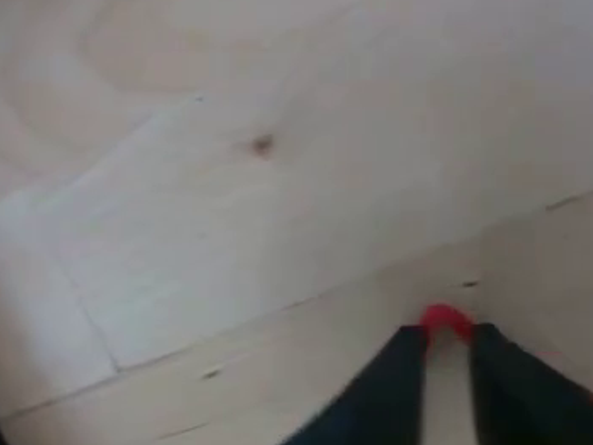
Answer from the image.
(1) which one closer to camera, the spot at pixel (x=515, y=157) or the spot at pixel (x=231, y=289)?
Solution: Measured from the camera, the closer of the spot at pixel (x=515, y=157) and the spot at pixel (x=231, y=289) is the spot at pixel (x=515, y=157).
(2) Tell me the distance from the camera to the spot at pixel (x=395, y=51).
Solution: The spot at pixel (x=395, y=51) has a depth from the camera of 9.2 centimeters.
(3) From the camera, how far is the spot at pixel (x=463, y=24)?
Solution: Seen from the camera, the spot at pixel (x=463, y=24) lies at a depth of 8.7 centimeters.
